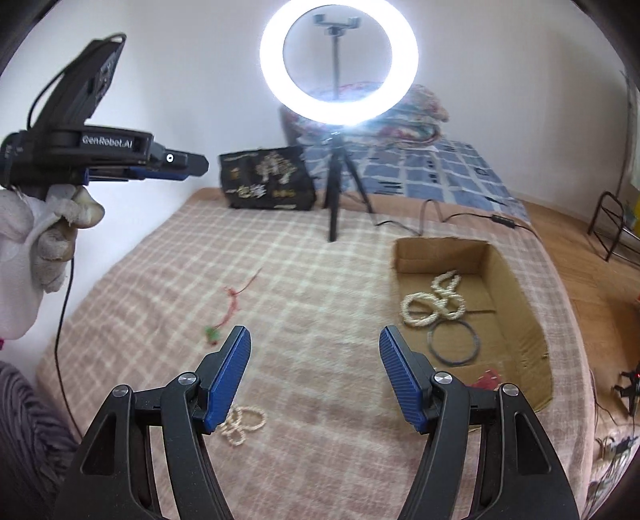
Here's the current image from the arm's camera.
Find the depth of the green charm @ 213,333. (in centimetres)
31.3 cm
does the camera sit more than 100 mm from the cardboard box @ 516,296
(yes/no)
Yes
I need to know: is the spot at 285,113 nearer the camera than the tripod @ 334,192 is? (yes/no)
No
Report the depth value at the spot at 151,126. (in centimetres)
47.8 cm
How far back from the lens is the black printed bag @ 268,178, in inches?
21.1 in
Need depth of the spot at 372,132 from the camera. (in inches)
39.7 in
